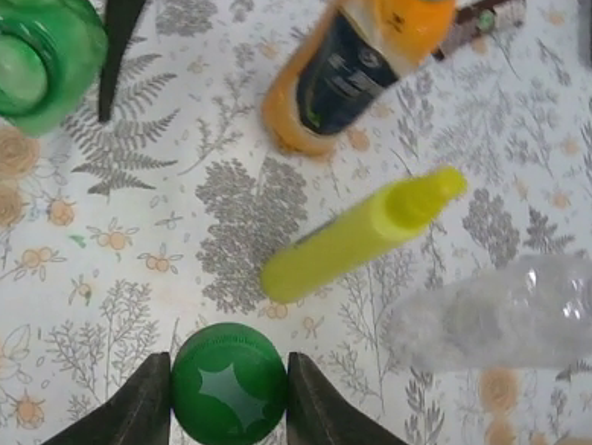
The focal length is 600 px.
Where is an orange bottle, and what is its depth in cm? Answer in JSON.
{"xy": [390, 14], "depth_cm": 31.6}
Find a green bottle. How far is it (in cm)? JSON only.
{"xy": [25, 40], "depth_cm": 18.6}
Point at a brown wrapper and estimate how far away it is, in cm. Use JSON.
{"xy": [498, 11], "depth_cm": 54.7}
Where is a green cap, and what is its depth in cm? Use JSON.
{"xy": [227, 372], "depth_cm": 13.7}
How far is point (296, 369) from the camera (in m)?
0.132
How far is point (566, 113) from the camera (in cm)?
57.6
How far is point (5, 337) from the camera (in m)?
0.400
